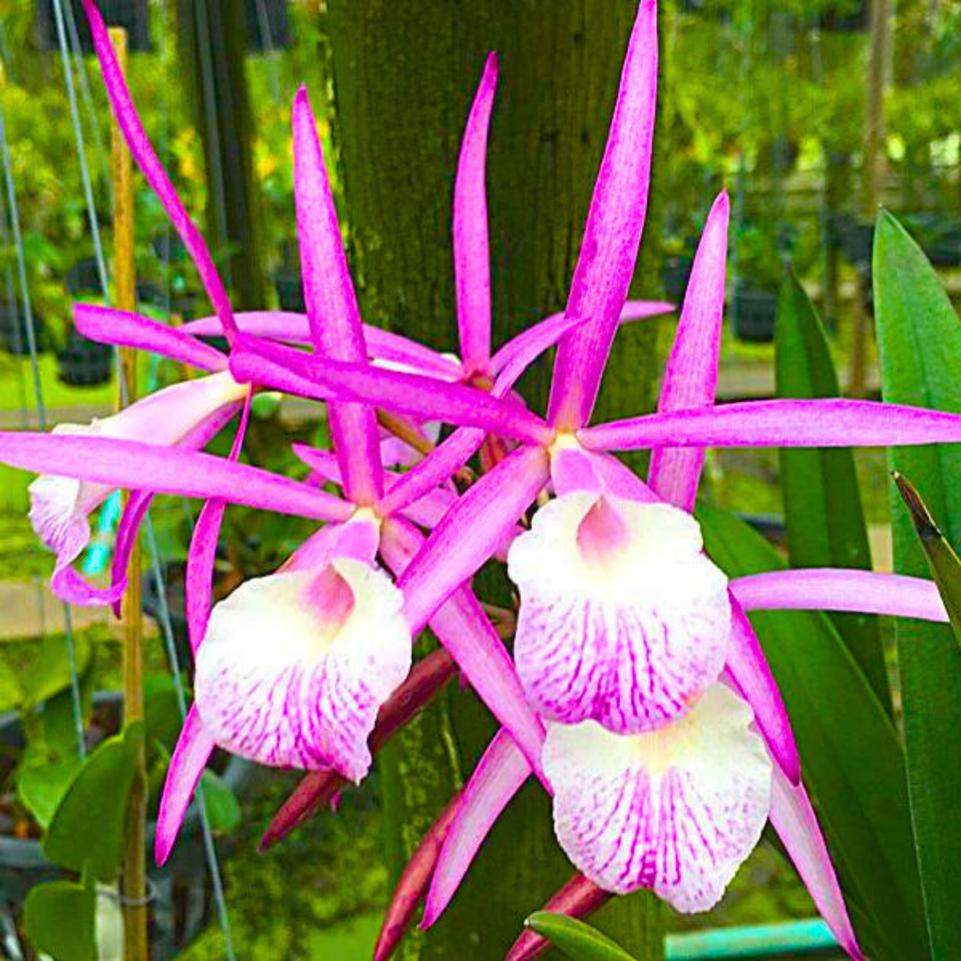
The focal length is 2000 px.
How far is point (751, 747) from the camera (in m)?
0.400
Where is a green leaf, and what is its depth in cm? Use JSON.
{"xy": [824, 478], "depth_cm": 55.8}
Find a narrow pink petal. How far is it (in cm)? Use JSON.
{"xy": [334, 305], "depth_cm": 41.7}
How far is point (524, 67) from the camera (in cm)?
52.2
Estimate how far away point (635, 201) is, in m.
0.404
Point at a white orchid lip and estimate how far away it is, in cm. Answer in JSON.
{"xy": [617, 612], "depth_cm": 38.3}
